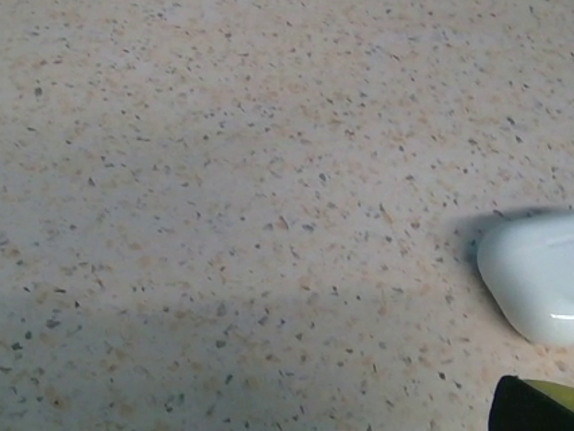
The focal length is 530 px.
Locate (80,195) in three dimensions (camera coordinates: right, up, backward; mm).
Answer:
(-77, 7, -189)

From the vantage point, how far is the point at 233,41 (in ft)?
0.841

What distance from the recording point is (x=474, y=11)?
0.303m

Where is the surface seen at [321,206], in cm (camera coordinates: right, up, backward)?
(1.3, 0.3, -20.4)

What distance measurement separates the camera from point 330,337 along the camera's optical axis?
172 millimetres

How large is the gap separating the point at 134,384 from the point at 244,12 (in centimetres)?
19.8

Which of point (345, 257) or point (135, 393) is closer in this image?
point (135, 393)

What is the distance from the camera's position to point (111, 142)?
206 mm

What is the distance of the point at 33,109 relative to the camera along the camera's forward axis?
210mm

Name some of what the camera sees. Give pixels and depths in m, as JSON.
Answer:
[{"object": "white charging case", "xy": [570, 274], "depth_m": 0.179}]

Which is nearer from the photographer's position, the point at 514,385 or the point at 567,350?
the point at 514,385

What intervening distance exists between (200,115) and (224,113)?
11mm

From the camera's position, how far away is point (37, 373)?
14.9cm

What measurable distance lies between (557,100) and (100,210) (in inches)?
8.63

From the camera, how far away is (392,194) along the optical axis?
213 millimetres

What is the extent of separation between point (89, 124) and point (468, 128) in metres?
0.165

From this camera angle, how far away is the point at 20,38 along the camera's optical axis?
236 millimetres
